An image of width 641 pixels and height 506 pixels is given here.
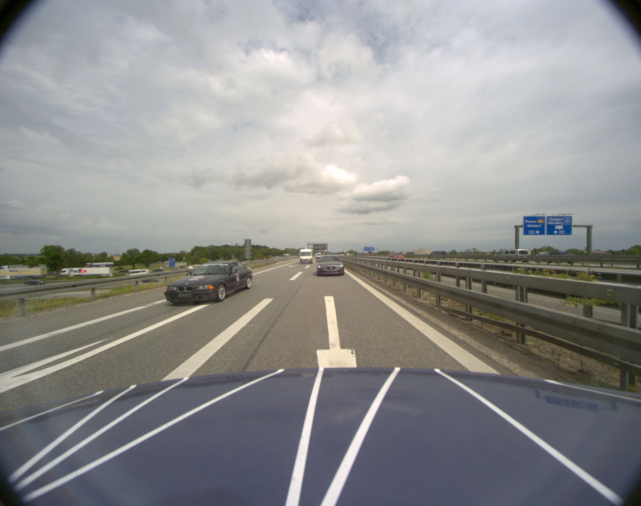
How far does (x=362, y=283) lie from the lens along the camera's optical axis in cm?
1225

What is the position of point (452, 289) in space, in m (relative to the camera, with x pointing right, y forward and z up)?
(5.97, 10.25, -1.57)

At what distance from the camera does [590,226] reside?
46.7 meters

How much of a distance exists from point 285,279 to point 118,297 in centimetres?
824

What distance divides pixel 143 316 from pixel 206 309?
1.61 meters

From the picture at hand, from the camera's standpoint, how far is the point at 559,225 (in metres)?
46.7

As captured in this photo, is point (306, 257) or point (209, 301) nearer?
point (209, 301)

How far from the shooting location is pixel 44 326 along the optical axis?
5792 millimetres

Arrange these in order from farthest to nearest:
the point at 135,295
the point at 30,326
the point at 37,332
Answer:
the point at 135,295, the point at 30,326, the point at 37,332

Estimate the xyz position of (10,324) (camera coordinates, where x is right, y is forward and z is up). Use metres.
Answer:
(-8.72, 6.30, -1.93)

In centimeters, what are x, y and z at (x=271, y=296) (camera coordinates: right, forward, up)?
(-200, 903, -163)

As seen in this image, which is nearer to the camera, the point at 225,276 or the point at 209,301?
the point at 209,301

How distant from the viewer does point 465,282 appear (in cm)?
487

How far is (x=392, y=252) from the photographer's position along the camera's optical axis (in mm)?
45075

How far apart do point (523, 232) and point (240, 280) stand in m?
58.6

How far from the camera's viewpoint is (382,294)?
9.21m

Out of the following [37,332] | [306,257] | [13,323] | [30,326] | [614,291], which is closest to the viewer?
[614,291]

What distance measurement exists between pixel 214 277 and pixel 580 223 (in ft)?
220

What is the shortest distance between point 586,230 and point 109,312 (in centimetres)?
7443

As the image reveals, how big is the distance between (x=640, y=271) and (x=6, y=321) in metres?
31.8

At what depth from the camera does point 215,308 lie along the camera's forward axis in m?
7.21

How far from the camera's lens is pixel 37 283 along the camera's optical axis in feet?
236

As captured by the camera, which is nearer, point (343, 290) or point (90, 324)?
point (90, 324)
